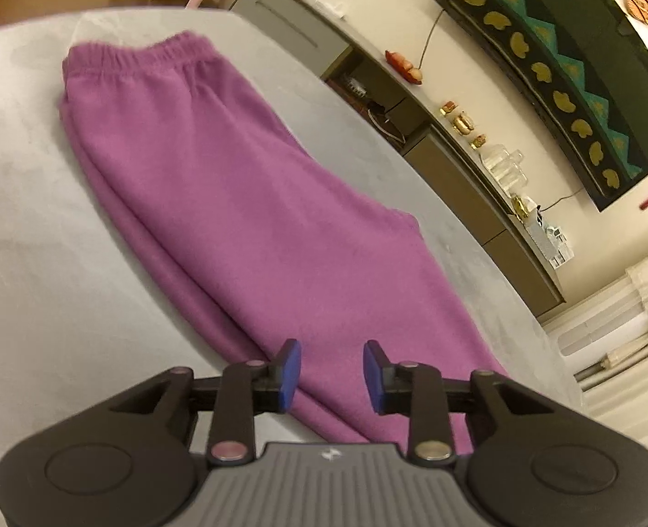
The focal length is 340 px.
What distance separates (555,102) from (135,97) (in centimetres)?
174.2

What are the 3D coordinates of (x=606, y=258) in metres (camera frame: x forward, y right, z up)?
(1.599, 1.743, 0.045)

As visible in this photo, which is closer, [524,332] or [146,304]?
[146,304]

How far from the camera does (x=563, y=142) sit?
1.327m

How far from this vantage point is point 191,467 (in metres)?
0.053

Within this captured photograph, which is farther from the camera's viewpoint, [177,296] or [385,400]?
[177,296]

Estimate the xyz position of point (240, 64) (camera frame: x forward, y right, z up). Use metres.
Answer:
(0.371, -0.105, 0.250)

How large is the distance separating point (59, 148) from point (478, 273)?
54.4 cm

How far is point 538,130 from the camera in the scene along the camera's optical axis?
1.419m

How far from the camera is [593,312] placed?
4.902ft

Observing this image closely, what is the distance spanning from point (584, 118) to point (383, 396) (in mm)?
1829

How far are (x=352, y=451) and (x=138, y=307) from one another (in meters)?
0.134

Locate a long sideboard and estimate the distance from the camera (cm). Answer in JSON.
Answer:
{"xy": [468, 174], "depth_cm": 135.3}

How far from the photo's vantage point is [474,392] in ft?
0.289

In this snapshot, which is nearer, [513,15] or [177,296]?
[177,296]

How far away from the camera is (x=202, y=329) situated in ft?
0.543

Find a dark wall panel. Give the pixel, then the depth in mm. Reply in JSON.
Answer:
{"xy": [583, 73], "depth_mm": 1091}

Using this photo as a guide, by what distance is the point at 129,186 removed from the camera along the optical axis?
164mm

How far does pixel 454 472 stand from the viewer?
5.4cm
